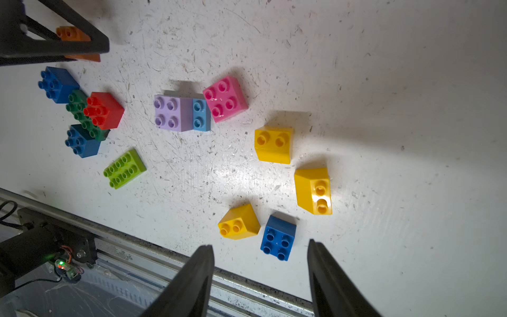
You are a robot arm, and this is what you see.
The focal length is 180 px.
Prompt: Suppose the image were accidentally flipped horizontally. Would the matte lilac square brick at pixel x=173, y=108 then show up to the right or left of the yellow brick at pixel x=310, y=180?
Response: Right.

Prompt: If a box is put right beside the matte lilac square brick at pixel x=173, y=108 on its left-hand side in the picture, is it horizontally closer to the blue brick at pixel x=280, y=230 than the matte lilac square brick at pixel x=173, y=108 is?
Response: No.

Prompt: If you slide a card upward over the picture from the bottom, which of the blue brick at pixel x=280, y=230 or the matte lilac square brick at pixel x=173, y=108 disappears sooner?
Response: The blue brick.

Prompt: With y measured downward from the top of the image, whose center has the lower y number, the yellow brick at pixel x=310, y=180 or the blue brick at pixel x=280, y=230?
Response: The yellow brick.

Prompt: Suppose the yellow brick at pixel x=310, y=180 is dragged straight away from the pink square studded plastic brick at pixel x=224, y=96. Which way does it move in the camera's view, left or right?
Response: Right.

